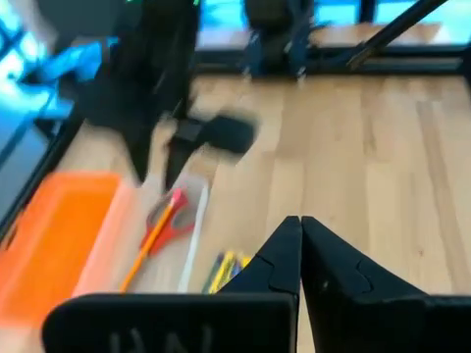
the crayon box at (223, 270) horizontal offset from tool tip: left by 6.8 cm
the crayon box at (223, 270) up/down offset (gripper frame): down by 18.3 cm
